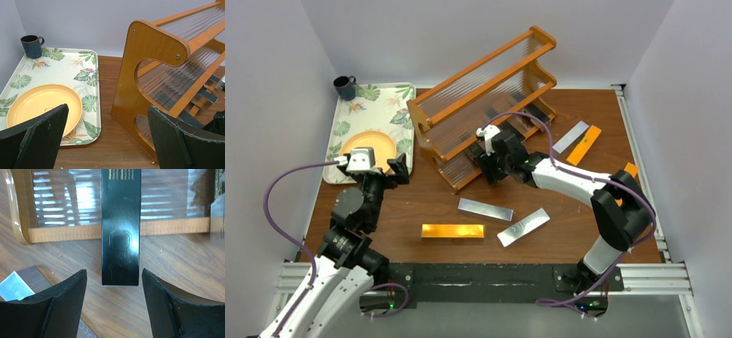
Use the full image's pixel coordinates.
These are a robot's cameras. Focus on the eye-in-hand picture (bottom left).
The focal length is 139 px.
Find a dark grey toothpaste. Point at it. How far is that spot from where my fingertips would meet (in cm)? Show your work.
Where the fingertips would meet: pixel (114, 272), depth ≈ 14.9 cm
Dark grey toothpaste: pixel (121, 229), depth ≈ 13.9 cm
Forward = object depth - fingertip depth = 13.9 - 14.9 = -1.0 cm
Right of the fingertips ≈ 0.8 cm
Down from the fingertips ≈ -4.5 cm
Straight-line distance = √(forward² + right² + down²) = √((-1.0)² + 0.8² + (-4.5)²) = 4.7 cm
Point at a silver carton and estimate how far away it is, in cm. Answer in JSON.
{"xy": [15, 283], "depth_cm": 17.6}
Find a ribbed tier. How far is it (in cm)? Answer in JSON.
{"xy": [70, 204], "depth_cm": 20.3}
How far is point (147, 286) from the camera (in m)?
0.125
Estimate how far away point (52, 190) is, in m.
0.200
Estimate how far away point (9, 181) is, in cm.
16.3
